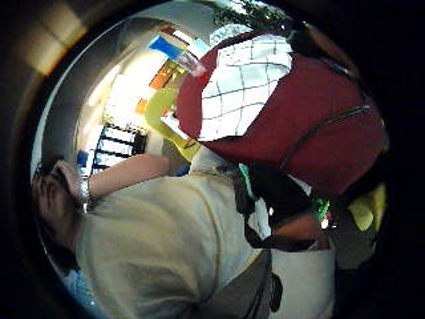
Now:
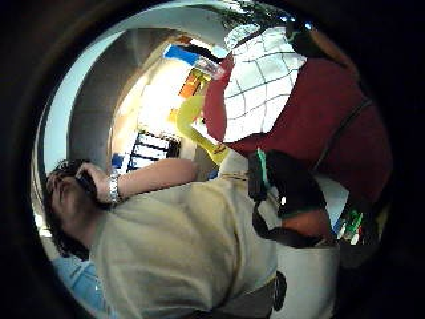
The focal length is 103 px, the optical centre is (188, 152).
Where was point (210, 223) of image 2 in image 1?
[189, 218]
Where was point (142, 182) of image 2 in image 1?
[115, 183]
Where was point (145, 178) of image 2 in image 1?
[118, 178]
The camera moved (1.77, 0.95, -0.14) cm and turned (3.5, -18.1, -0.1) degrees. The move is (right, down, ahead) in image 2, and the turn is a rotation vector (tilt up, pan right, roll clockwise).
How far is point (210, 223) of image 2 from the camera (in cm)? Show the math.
In image 1: (189, 218)
Lens distortion: too large to triangulate
Estimated depth ~ 17.6 cm
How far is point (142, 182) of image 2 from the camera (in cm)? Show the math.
In image 1: (115, 183)
Lens distortion: too large to triangulate
Estimated depth ~ 25.9 cm
